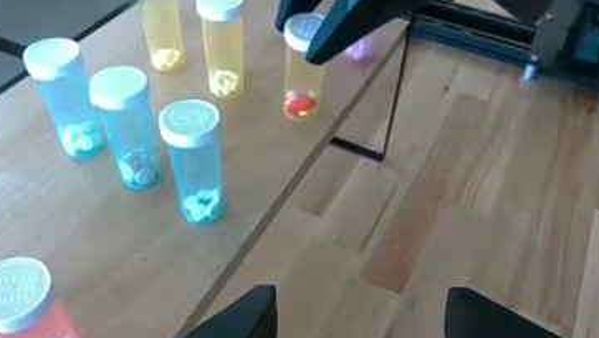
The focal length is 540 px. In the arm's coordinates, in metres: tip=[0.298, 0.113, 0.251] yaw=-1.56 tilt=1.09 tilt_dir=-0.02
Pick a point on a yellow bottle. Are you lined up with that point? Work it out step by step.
Yellow bottle: pixel (301, 82)
Where the gripper would land, going straight down: below the picture
Offset right in the picture ≈ -0.018 m
Offset up in the picture ≈ 0.214 m
Picture right, in the arm's axes = (cos(yaw), sin(yaw)) = (cos(-1.56), sin(-1.56)) = (0.011, -1.000)
Picture up, in the arm's axes = (-sin(yaw), cos(yaw)) = (1.000, 0.011)
Move = offset right × picture right + offset up × picture up = -0.018 × (0.011, -1.000) + 0.214 × (1.000, 0.011) = (0.214, 0.020) m
Goal = tip + move = (0.298, 0.113) + (0.214, 0.020) = (0.512, 0.133) m
Length of the move = √(0.214² + 0.020²) = 0.215 m
Lined up (within 0.02 m)? 0.215 ≥ 0.02, so no
